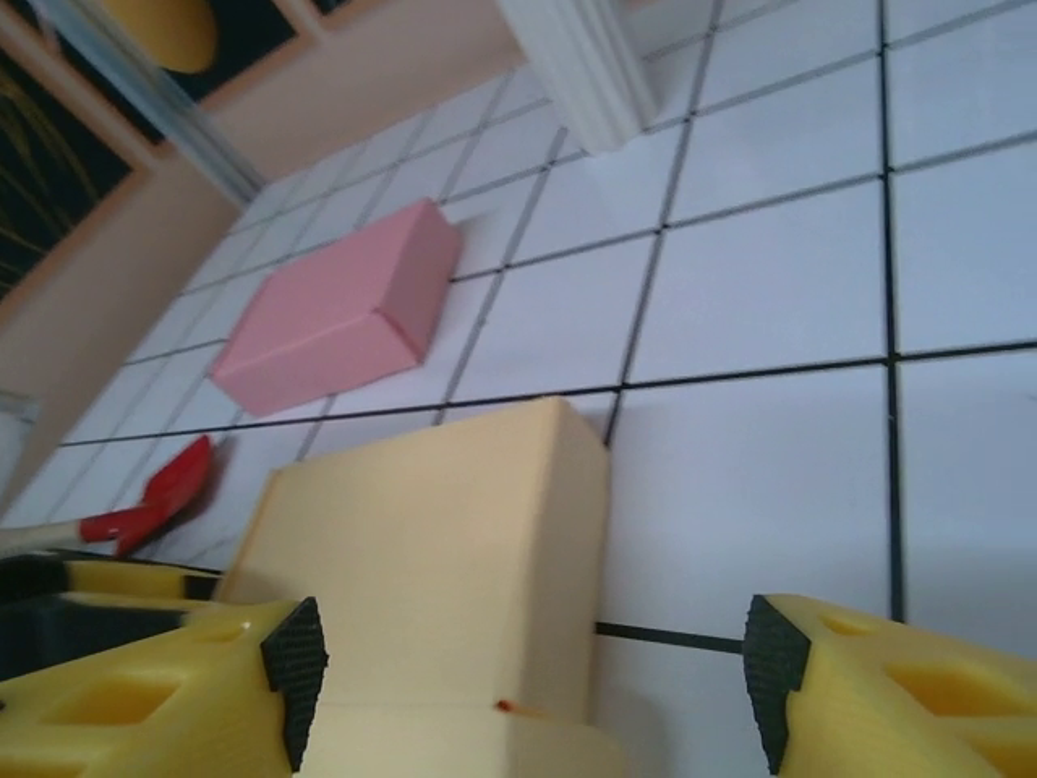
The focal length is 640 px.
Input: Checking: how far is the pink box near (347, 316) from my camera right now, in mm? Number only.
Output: 351
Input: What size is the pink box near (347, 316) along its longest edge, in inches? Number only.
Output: 7
